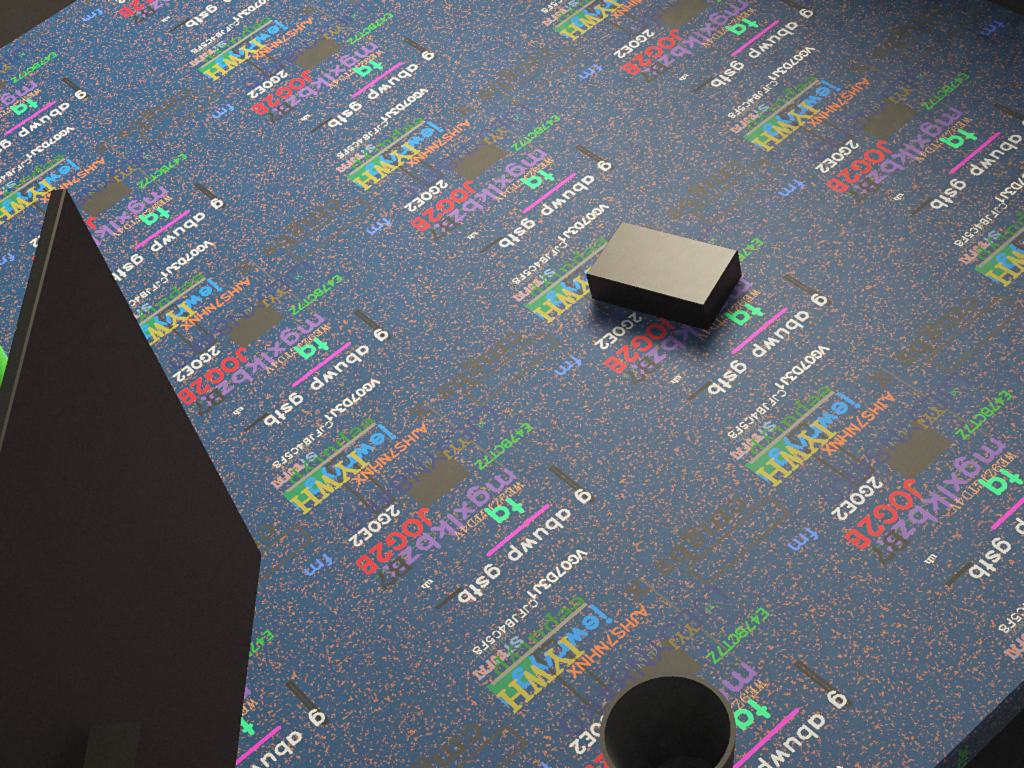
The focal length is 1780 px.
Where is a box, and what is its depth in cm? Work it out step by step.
Position in the image: (664, 275)
Edges: (598, 256), (730, 292)
Apparent size = sqrt((730 - 598)**2 + (292 - 256)**2) = 137 px
Actual size ~ 10.1 cm
Distance = focal length * actual size / apparent size = 1780 * 10.1 / 137 = 131.2 cm
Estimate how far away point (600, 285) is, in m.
1.307
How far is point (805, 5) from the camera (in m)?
1.498
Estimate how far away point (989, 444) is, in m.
1.168
